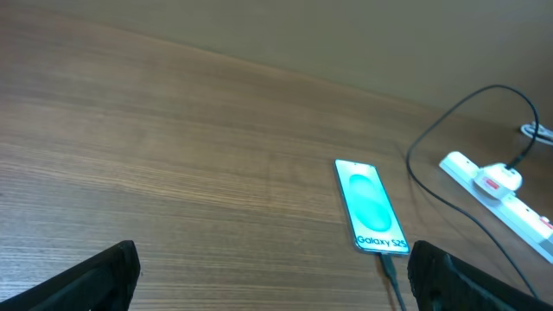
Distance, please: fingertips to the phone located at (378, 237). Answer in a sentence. I'd put it at 27.2 centimeters.
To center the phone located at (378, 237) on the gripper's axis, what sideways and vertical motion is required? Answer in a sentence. You'd move 12.1 centimeters right and 15.9 centimeters down.
